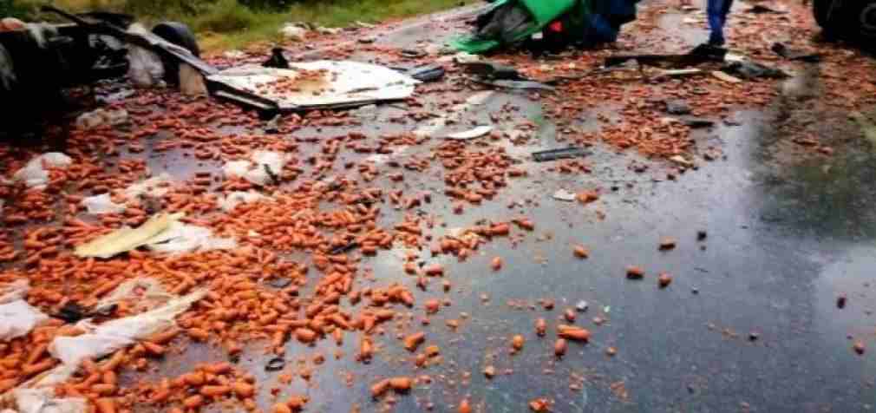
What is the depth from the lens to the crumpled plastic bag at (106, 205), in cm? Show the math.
Edge pixels: (85, 208), (124, 204)
Physical size across the line of sight ≈ 29.1 cm
Size in the image = √((124 − 85)² + (208 − 204)²) = 39 px
Focal length ≈ 640 px
Depth = focal length × physical size / size in the image = 640 × 29.1 / 39 = 477.5 cm
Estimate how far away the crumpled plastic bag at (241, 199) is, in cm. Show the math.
Edge pixels: (220, 208), (264, 194)
Physical size across the line of sight ≈ 35.3 cm
Size in the image = √((264 − 220)² + (208 − 194)²) = 46 px
Depth = focal length × physical size / size in the image = 640 × 35.3 / 46 = 491.1 cm
